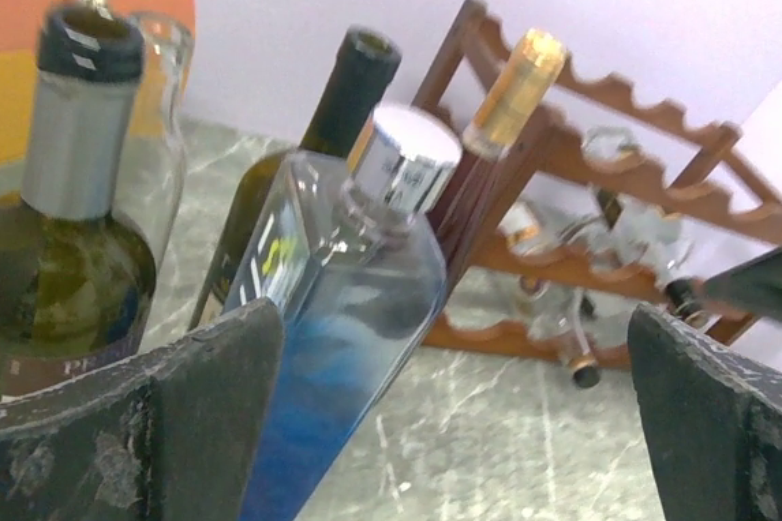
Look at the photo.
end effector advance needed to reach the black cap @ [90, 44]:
7.4 cm.
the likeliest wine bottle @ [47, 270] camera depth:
21.3 cm.
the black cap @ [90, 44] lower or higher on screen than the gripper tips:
Higher.
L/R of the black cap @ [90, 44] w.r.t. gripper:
Left.
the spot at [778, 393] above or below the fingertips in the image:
Below.
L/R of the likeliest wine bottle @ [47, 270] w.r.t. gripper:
Left.
